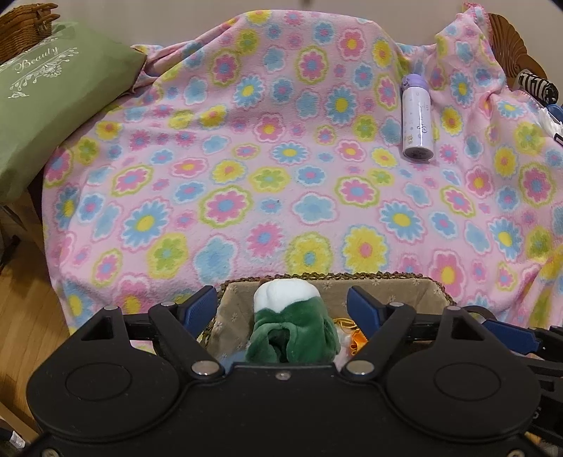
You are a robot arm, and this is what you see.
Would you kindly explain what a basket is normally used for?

A basket is normally used for holding or carrying things.

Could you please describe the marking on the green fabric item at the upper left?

It has pale, decorative lettering or a design on it.

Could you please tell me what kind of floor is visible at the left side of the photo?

The floor at the left looks like brown wood.

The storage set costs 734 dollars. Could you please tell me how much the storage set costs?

734 dollars

Seen from the camera, which is farther off, the lined woven basket near x=352, y=276 or pixel x=359, y=184? Use a full sentence.

Of the lined woven basket near x=352, y=276 and pixel x=359, y=184, the more distant from the viewpoint is pixel x=359, y=184.

